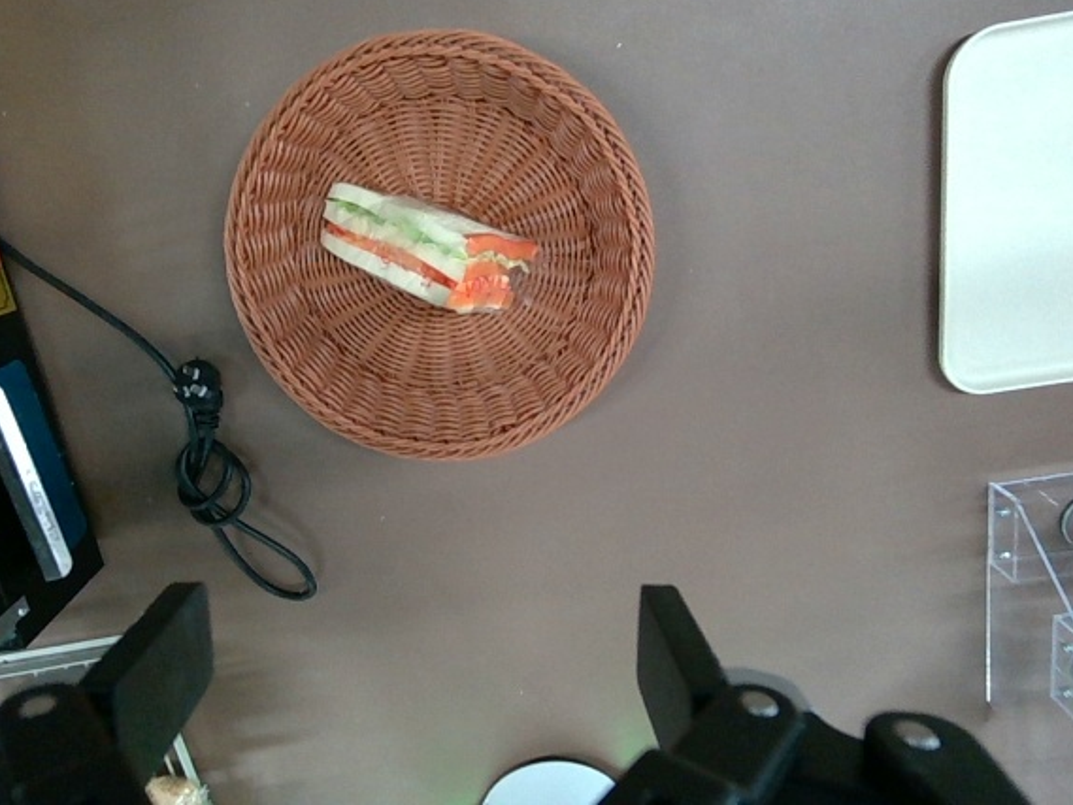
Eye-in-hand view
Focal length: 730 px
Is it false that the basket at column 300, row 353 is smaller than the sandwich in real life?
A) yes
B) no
A)
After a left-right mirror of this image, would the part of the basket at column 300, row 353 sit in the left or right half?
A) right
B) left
A)
